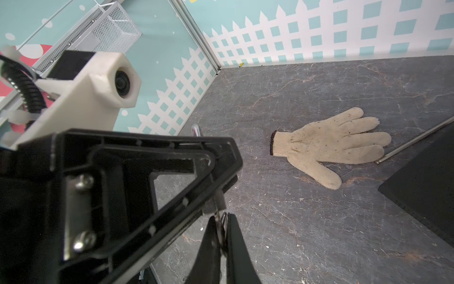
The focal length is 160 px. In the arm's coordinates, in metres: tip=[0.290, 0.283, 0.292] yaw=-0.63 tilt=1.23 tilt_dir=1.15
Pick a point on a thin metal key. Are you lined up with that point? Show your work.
Thin metal key: at (219, 227)
Spot straight below the gripper: (221, 226)
Offset right in the image ≈ 0.006 m
Offset up in the image ≈ -0.003 m
Image right, in the arm's axes = (cos(yaw), sin(yaw)) = (cos(-0.63), sin(-0.63)) = (0.808, -0.589)
Image up, in the arm's axes = (-sin(yaw), cos(yaw)) = (0.589, 0.808)
Move = offset right · image right + offset up · image up = 0.006 · (0.808, -0.589) + (-0.003) · (0.589, 0.808) = (0.003, -0.006) m
Goal = tip + move = (0.290, 0.283) + (0.003, -0.006) = (0.293, 0.277) m
Distance to move = √(0.003² + (-0.006)²) = 0.007 m
Lined up (within 0.02 m)? 0.007 < 0.02, so yes
